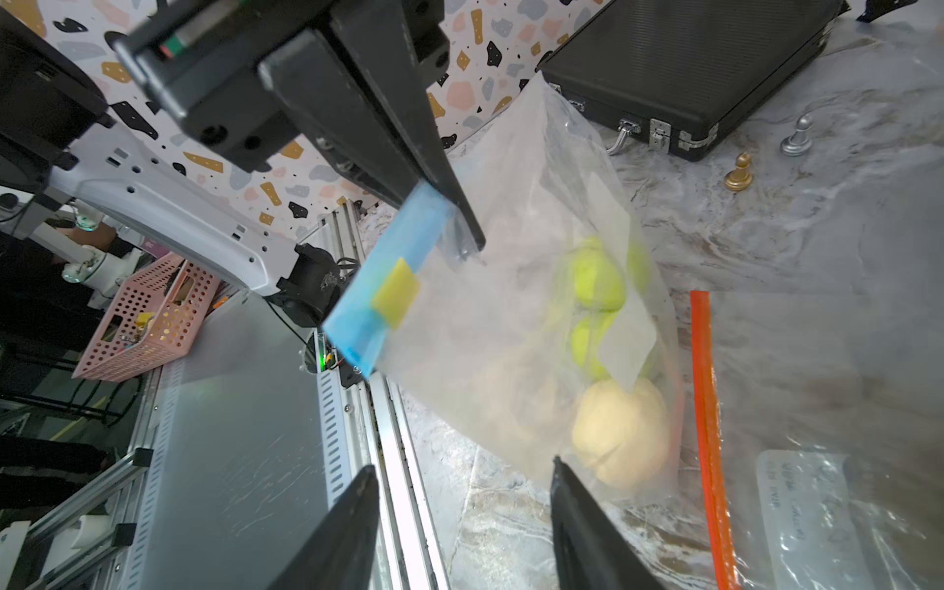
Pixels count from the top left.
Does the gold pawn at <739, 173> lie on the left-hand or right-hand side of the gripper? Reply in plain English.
With the gripper as reference, the gold pawn at <739, 173> sits to the right.
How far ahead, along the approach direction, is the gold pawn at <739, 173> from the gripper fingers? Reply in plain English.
The gold pawn at <739, 173> lies ahead of the gripper tips, along the gripper axis, by 319mm.
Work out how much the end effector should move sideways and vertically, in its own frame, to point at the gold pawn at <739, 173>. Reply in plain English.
Aligning the claw with the gold pawn at <739, 173> in gripper coordinates takes 298mm right and 35mm up.
